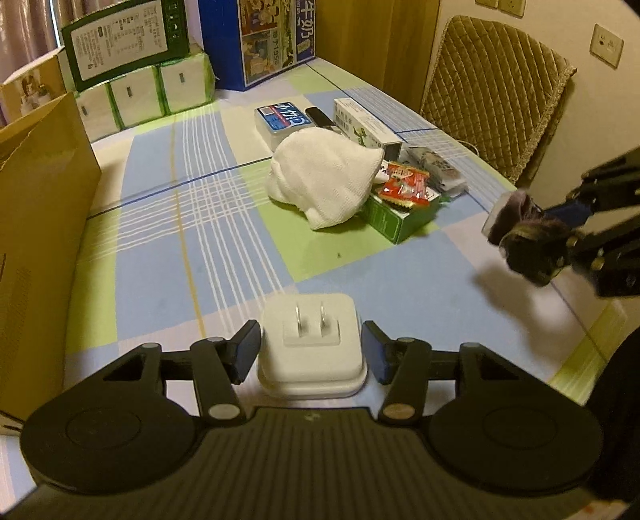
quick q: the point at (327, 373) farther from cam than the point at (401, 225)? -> no
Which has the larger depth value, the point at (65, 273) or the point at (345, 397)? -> the point at (65, 273)
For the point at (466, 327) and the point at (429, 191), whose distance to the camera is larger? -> The more distant is the point at (429, 191).
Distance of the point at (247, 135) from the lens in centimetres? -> The depth is 37.7 centimeters.
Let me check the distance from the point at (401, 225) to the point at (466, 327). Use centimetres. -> Straight line: 9.8 centimeters.
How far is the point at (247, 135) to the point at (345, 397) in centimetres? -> Close to 34.3 centimeters.
